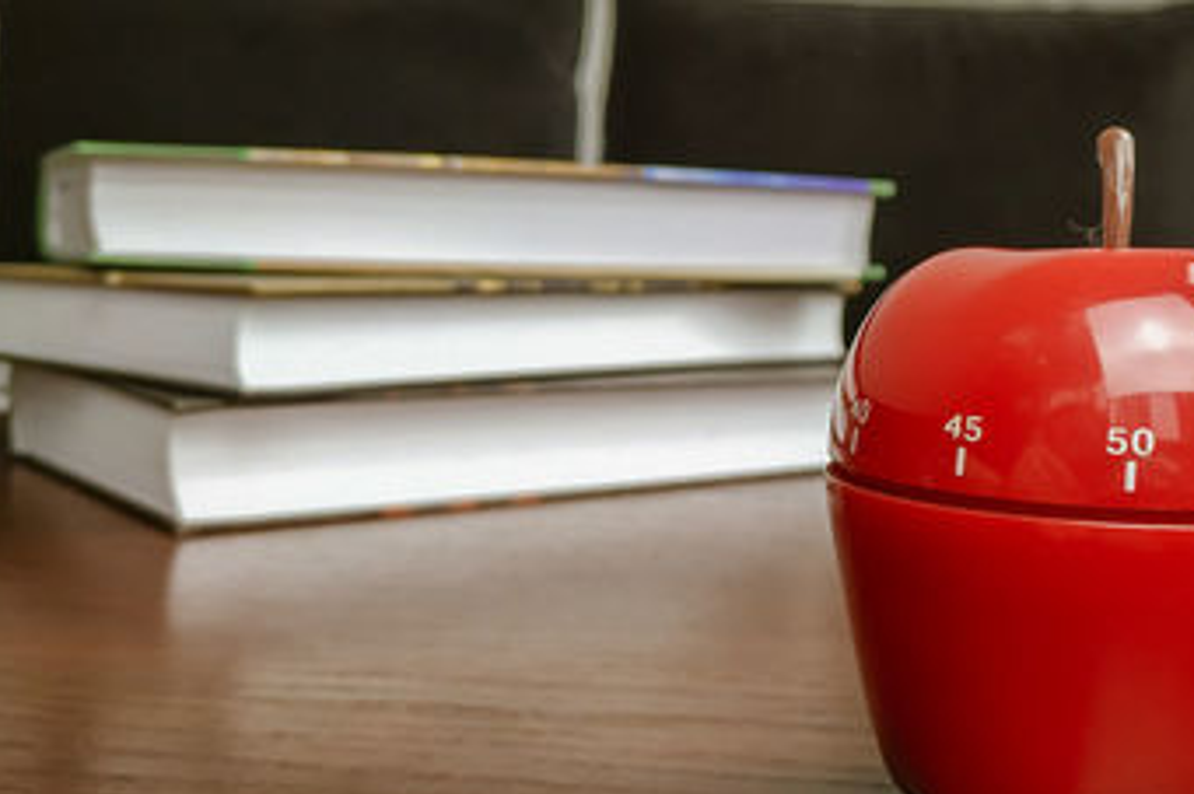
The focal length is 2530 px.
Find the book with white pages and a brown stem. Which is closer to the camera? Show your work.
Book with white pages: at (446, 211), depth ≈ 62.5 cm
Brown stem: at (1118, 183), depth ≈ 29.9 cm
Comparison: 29.9 < 62.5
Closer: brown stem
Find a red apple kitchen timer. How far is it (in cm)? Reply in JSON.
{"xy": [1111, 543], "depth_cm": 27.7}
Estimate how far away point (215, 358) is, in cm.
55.5
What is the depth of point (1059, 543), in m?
0.278
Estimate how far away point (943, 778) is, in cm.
29.8
